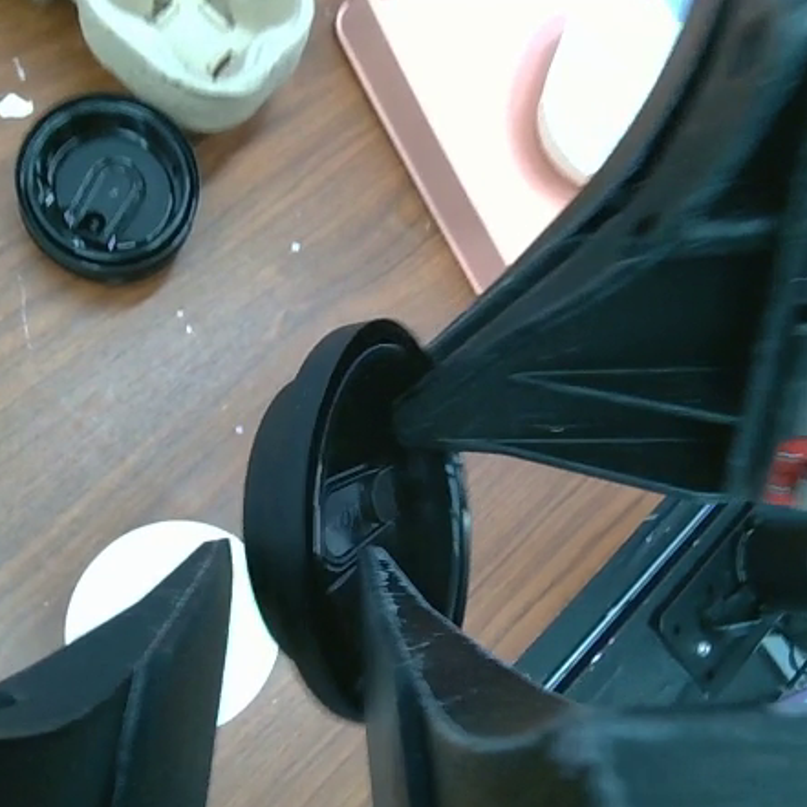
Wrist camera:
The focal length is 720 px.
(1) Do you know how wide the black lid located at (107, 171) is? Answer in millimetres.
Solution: 88 mm
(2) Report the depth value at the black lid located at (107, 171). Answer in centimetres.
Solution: 36.8 cm
